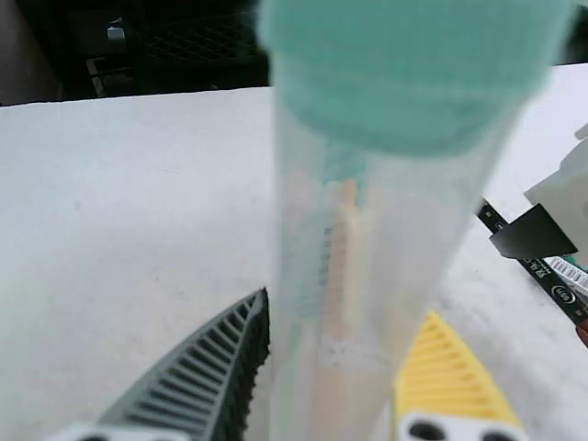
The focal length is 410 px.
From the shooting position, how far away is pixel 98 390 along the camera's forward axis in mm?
225

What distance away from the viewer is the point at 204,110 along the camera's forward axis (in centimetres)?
41.9

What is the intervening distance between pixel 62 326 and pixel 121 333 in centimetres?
3.8

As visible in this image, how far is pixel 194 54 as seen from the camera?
0.726 metres

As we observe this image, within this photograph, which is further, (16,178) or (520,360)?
(16,178)

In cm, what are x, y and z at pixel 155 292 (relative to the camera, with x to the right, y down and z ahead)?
(-9.0, 4.5, 27.0)

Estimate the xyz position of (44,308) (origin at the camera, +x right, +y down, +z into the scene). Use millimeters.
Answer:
(-157, 53, 262)

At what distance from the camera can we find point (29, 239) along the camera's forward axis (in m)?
0.304

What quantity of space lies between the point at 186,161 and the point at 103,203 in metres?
0.077

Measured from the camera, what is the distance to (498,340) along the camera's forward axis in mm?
246

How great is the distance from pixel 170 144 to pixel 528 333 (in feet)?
1.043

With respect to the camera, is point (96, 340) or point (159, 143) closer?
point (96, 340)

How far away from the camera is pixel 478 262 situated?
0.288 m

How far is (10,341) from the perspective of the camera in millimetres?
246

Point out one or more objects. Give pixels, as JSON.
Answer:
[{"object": "pouch", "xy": [386, 230]}]

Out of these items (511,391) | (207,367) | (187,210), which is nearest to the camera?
(207,367)

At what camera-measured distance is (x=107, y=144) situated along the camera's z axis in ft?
1.248

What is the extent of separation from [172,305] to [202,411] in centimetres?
18.7
